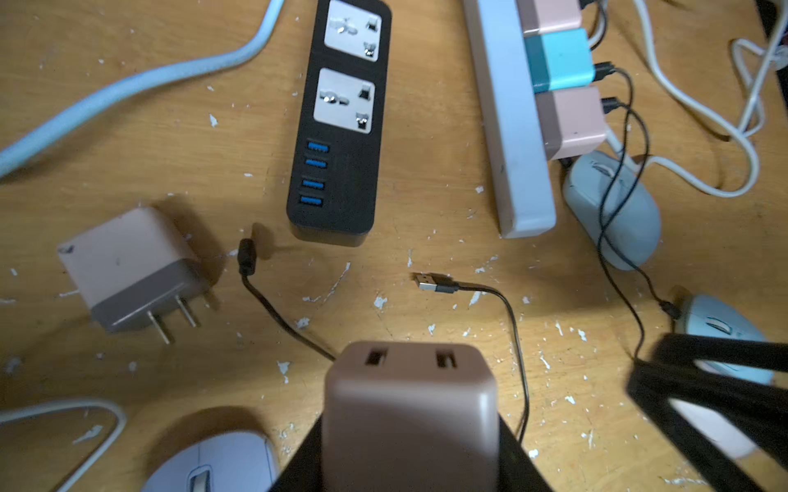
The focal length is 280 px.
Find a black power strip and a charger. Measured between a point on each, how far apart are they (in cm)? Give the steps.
Black power strip: at (332, 195), depth ~ 15.6 cm
Charger: at (132, 265), depth ~ 12.9 cm
Offset across the image ~ 9.4 cm
Depth offset = 15.6 - 12.9 = 2.7 cm
Distance = sqrt(offset across the image**2 + depth offset**2) = sqrt(9.4**2 + 2.7**2) = 9.8 cm
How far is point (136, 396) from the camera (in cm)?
14.1
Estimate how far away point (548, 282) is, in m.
0.23
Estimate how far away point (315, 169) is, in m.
0.15
